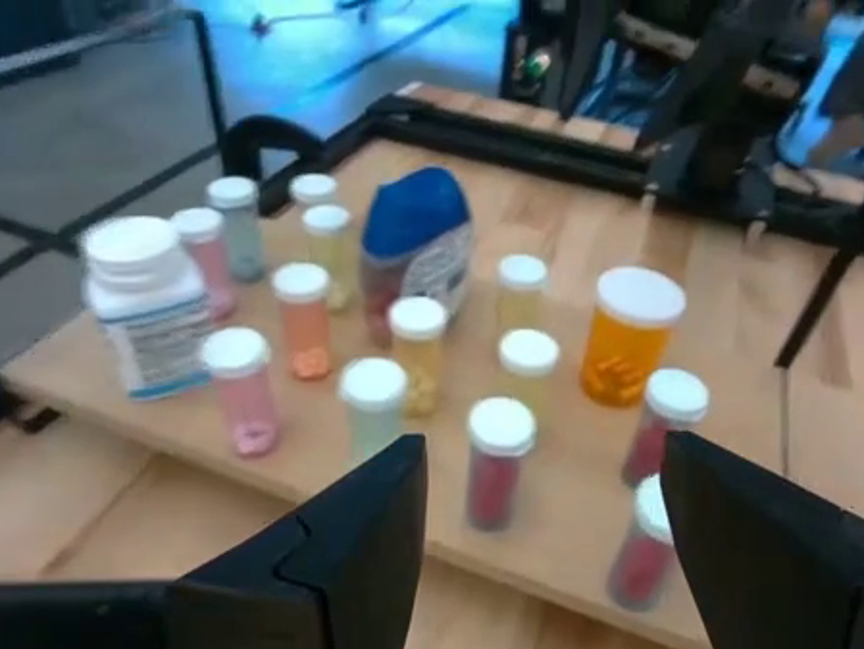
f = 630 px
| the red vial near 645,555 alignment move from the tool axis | right 1.9 in, then down 3.7 in |
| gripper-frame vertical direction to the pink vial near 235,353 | down |
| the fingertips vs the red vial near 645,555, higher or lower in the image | higher |
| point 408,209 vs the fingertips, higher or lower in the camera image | higher |
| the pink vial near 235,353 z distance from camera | 10.4 in |
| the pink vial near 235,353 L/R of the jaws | left |
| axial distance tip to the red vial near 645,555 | 3.8 in |
